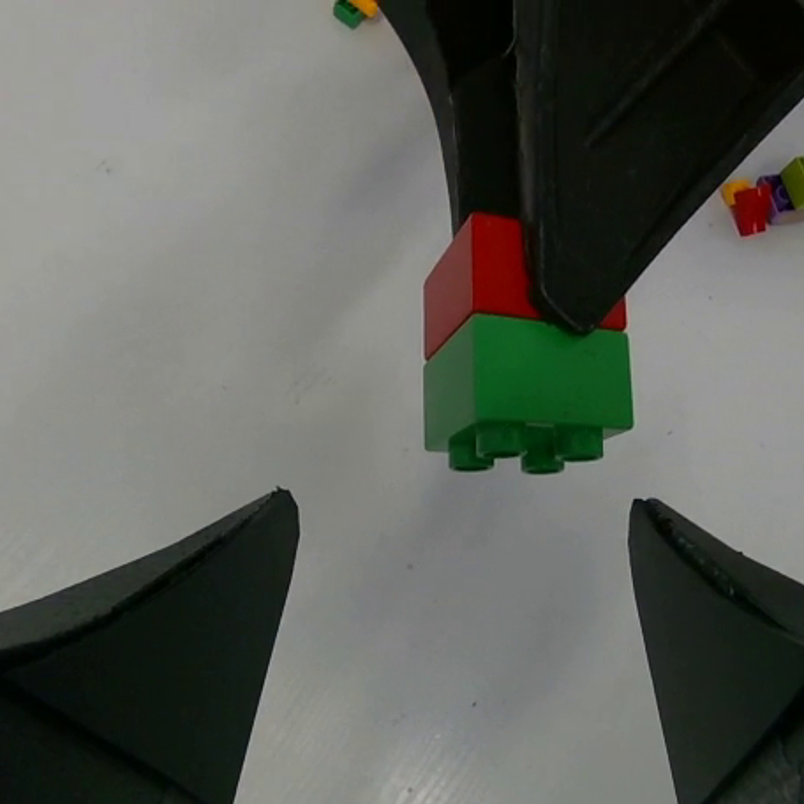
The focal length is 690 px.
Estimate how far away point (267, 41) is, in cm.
43.2
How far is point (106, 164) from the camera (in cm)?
38.4
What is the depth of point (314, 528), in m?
0.364
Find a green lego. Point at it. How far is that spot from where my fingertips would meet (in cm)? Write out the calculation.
Where the fingertips would meet: pixel (460, 509), depth ≈ 14.9 cm
Green lego: pixel (515, 387), depth ≈ 12.1 cm
Forward = object depth − fingertip depth = 12.1 − 14.9 = -2.8 cm
Right of the fingertips ≈ 1.1 cm
Down from the fingertips ≈ -2.5 cm
Straight-line distance = √(forward² + right² + down²) = √((-2.8)² + 1.1² + (-2.5)²) = 3.9 cm
